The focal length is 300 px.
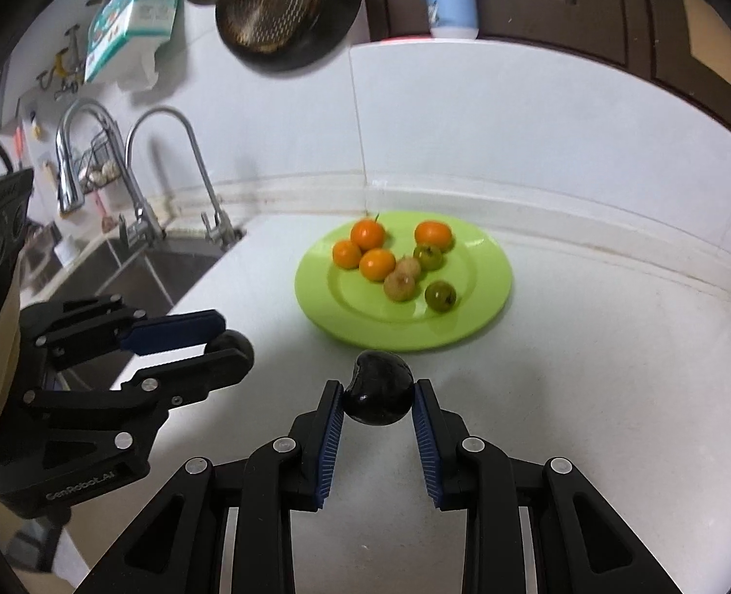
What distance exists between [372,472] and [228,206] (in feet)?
1.700

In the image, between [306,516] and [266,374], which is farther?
[266,374]

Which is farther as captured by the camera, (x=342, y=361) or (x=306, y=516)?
(x=342, y=361)

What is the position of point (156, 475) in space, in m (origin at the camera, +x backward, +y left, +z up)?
(-0.170, 0.176, -0.145)

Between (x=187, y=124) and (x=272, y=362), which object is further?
(x=187, y=124)

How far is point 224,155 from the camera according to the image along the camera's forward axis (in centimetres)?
45.0

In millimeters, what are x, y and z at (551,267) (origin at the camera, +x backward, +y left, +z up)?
(-295, -213, 36)

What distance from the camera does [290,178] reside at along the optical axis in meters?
0.444

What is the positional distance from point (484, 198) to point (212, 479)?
382 mm

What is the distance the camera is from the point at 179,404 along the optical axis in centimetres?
9.5

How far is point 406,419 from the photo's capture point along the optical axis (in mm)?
197

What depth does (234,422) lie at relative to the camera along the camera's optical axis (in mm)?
207

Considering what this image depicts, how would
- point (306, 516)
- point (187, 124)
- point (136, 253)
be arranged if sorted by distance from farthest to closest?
point (136, 253)
point (187, 124)
point (306, 516)

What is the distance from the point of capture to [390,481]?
164mm

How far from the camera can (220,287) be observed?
0.346 meters

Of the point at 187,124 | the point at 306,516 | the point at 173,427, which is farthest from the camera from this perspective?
the point at 187,124

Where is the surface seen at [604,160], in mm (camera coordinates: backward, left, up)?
(-247, -285, 170)

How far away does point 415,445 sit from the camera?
181mm

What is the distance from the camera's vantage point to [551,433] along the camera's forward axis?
166 mm

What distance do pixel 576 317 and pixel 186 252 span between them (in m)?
0.590

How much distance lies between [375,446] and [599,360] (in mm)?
205

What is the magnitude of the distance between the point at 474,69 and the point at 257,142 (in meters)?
0.336

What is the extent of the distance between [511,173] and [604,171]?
126 millimetres
